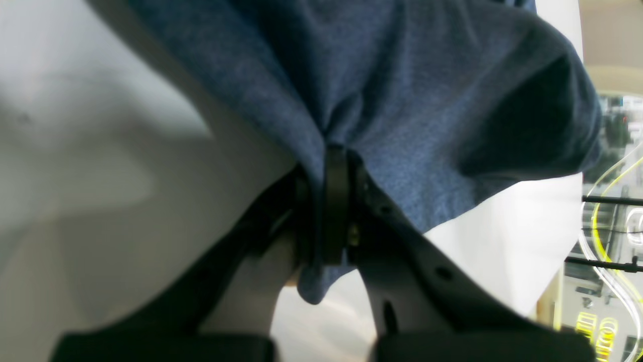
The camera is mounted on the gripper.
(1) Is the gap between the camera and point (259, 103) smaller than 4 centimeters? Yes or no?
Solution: no
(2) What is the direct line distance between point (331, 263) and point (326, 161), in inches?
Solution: ~1.4 inches
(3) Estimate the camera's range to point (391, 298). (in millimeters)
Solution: ~75 millimeters
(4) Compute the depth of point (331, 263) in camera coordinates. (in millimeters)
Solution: ~98 millimeters
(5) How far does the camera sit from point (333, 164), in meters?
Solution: ~0.097 meters
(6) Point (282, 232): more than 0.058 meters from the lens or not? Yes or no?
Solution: yes
